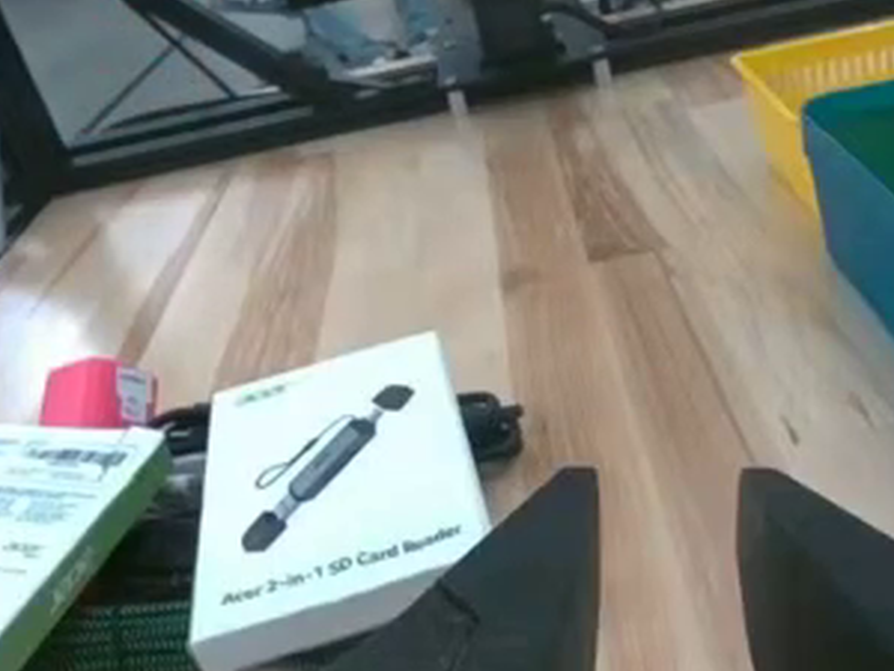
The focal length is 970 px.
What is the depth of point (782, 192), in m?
0.499
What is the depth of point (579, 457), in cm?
34.4
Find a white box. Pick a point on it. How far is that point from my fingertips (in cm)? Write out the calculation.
Where the fingertips would meet: at (673, 504), depth ≈ 10.9 cm
White box: at (379, 529), depth ≈ 27.6 cm
Ahead = object depth - fingertip depth = 27.6 - 10.9 = 16.7 cm
Right of the fingertips ≈ -6.7 cm
Down from the fingertips ≈ 3.6 cm
Distance = sqrt(ahead^2 + right^2 + down^2) = sqrt(16.7^2 + (-6.7)^2 + 3.6^2) = 18.4 cm
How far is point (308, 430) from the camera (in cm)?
31.9
